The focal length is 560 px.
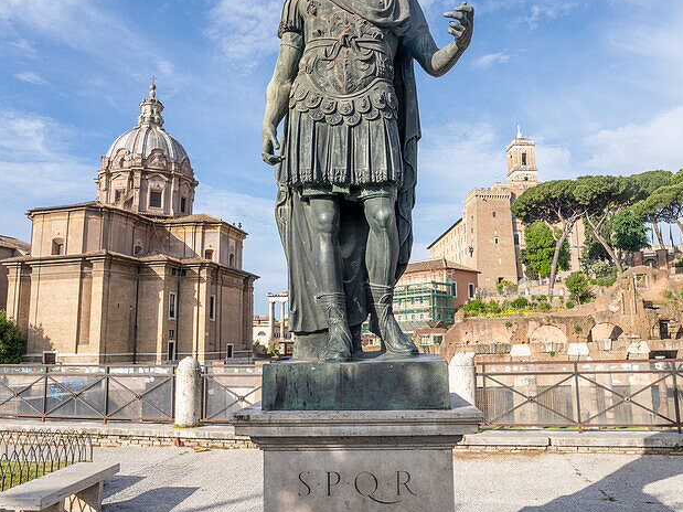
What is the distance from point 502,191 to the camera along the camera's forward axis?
77122 mm

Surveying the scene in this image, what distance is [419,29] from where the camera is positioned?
344 centimetres

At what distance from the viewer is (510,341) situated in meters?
36.2

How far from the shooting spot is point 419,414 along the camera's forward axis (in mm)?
2645

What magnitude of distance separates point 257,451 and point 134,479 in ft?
7.39

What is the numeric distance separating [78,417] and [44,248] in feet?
98.7

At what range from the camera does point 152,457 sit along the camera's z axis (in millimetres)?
9052

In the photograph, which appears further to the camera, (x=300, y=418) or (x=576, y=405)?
(x=576, y=405)

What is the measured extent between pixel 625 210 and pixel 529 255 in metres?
14.7

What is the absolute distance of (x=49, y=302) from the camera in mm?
34618

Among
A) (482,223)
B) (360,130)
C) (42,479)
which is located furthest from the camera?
(482,223)

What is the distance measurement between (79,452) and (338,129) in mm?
7908

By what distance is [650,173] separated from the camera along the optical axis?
56189 mm

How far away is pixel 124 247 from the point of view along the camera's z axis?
39.4 metres

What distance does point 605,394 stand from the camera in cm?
978

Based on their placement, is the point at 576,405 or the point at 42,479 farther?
the point at 576,405

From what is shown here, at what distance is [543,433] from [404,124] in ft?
23.9

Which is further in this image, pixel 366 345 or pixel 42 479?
pixel 366 345

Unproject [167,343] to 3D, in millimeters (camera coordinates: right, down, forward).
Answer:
(-11357, 5709, 36904)

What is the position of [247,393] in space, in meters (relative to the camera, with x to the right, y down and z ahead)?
(-1.76, 2.59, 10.65)

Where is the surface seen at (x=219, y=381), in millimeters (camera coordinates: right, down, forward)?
(-2411, 2471, 11150)

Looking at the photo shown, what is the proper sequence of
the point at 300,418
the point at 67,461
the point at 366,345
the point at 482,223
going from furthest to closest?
the point at 482,223
the point at 366,345
the point at 67,461
the point at 300,418

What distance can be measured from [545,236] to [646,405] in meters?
57.3
